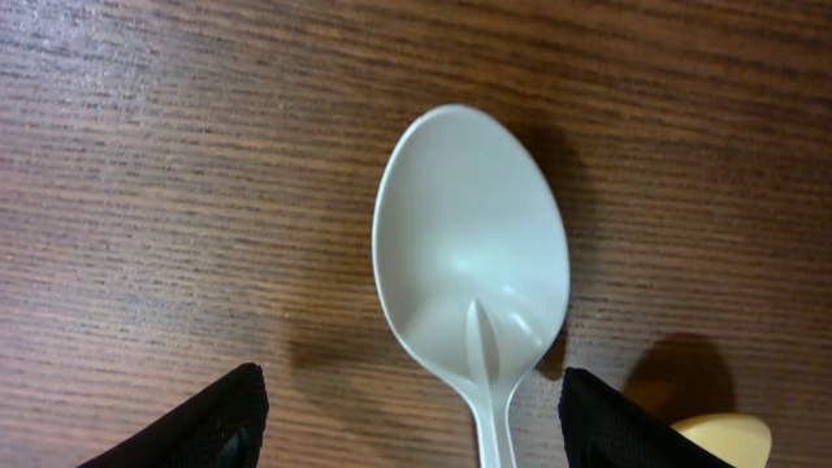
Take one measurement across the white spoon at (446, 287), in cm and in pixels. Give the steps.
Physical size: about 3.7 cm
Edges: (378, 291), (568, 281)
Size in the image = sqrt((568 - 378)^2 + (291 - 281)^2) = 190 px
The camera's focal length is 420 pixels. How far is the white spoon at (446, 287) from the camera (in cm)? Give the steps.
Depth = focal length * physical size / size in the image = 420 * 3.7 / 190 = 8.2 cm
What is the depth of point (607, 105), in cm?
8.0
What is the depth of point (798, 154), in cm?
8.2
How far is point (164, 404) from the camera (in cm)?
11.0
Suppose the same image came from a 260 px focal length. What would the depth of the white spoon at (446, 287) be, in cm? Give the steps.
Depth = focal length * physical size / size in the image = 260 * 3.7 / 190 = 5.1 cm
